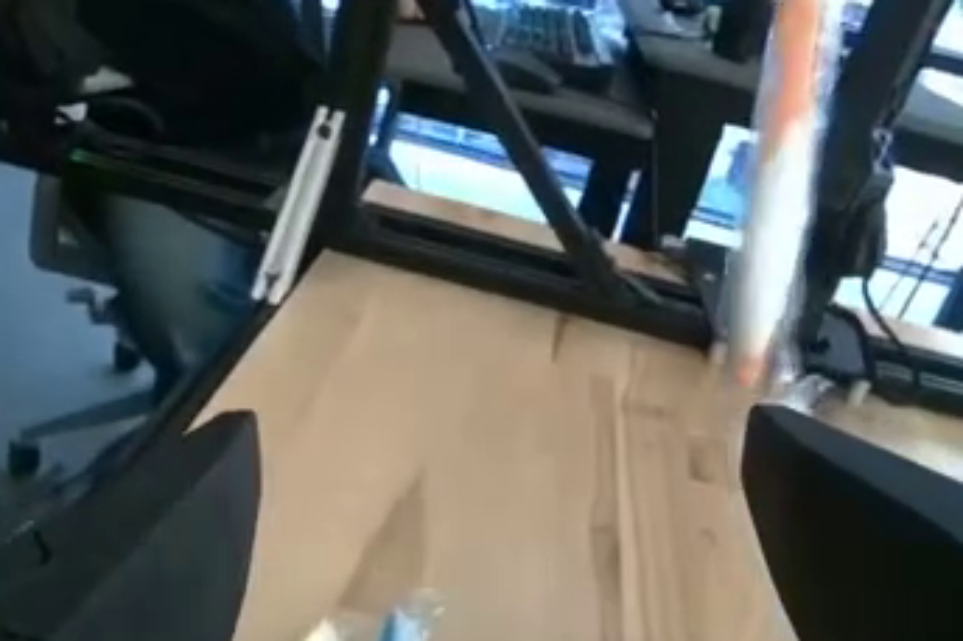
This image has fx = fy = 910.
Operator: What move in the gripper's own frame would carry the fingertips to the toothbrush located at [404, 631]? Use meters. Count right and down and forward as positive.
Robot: -0.022, 0.203, 0.197
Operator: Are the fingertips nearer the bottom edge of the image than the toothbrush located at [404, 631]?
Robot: no
